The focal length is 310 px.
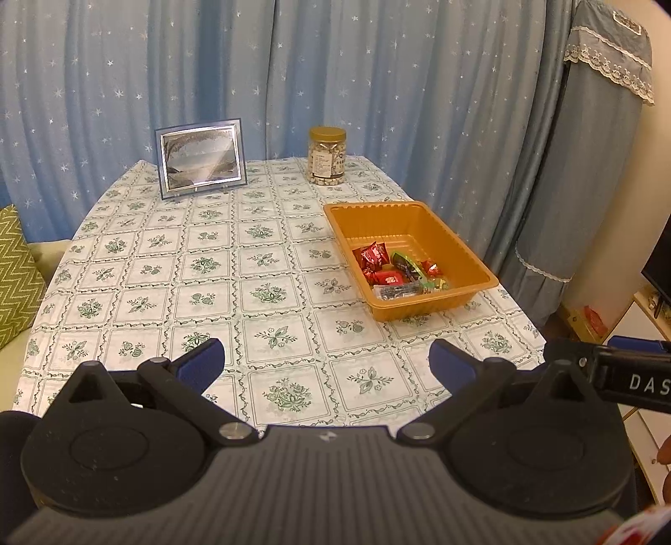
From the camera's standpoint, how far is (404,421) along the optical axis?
1.020 ft

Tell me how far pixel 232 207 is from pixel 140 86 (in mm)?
550

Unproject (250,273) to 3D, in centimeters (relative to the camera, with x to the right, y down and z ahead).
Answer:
(-12.3, 1.4, 49.9)

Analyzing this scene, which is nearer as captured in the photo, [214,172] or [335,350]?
[335,350]

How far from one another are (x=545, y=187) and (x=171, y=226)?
1411 mm

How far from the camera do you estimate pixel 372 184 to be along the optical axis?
811mm

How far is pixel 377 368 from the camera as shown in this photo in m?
0.370

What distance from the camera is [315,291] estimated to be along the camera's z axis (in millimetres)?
474

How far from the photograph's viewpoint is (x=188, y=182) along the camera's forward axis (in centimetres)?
68.0

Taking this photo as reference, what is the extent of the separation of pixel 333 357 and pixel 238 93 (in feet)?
2.602

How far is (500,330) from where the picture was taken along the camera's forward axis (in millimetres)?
425

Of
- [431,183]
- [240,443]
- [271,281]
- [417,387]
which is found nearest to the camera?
[240,443]

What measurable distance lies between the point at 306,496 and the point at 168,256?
55.0 centimetres

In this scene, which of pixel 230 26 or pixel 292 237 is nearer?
pixel 292 237

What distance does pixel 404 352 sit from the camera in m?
0.392

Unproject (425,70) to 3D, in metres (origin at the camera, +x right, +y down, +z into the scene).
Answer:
(0.360, -0.709, 0.944)

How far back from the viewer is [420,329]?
424 mm
